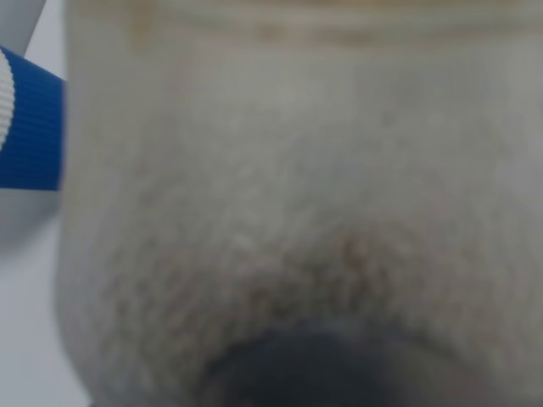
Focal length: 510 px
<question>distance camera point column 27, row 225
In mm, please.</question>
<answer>291</answer>
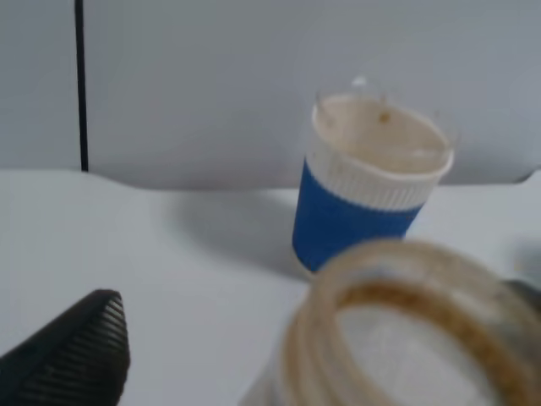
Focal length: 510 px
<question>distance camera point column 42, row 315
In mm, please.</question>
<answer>255</answer>
